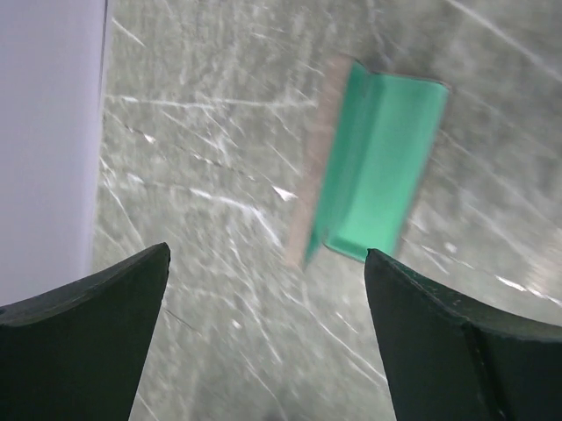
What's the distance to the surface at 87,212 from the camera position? 20.1 inches or so.
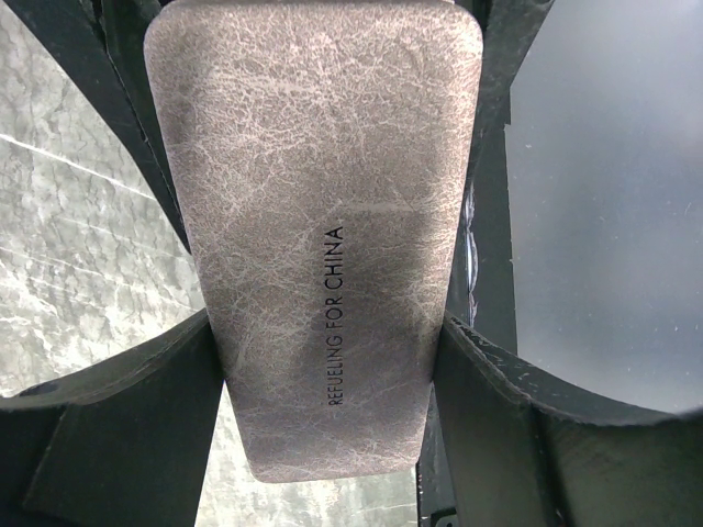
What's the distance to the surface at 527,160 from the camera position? 18.4 inches or so.
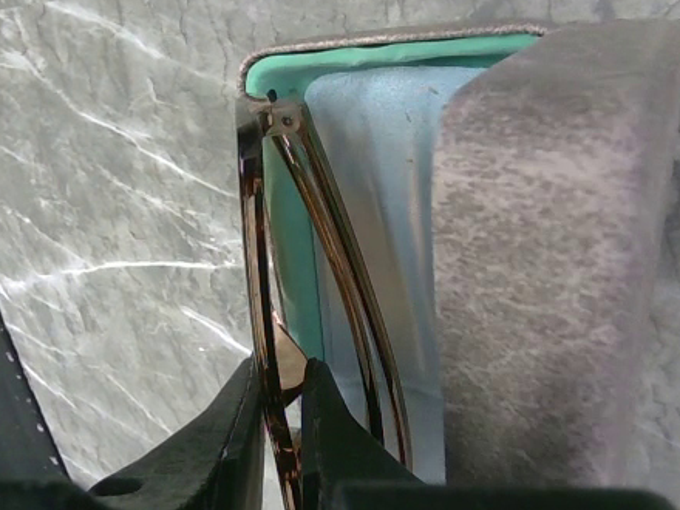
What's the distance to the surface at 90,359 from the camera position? 9.3 inches or so.
